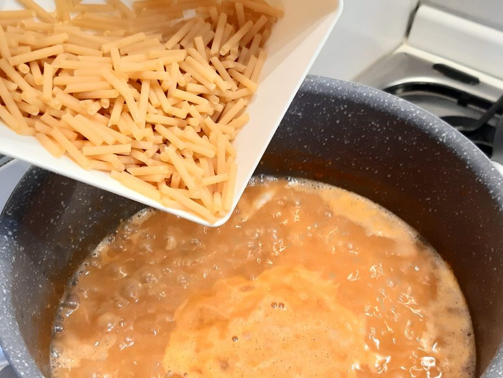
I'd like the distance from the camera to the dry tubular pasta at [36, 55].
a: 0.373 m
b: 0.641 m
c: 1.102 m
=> a
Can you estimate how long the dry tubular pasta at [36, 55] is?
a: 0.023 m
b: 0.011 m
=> a
